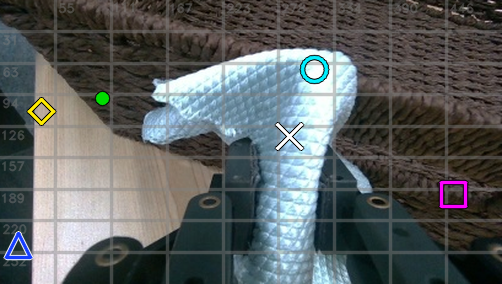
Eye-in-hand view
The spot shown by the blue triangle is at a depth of 233 mm.
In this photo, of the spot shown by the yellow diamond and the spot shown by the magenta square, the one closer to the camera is the spot shown by the magenta square.
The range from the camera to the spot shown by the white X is 76 mm.
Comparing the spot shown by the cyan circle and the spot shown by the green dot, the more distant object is the spot shown by the green dot.
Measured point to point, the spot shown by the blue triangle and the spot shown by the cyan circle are 292 mm apart.
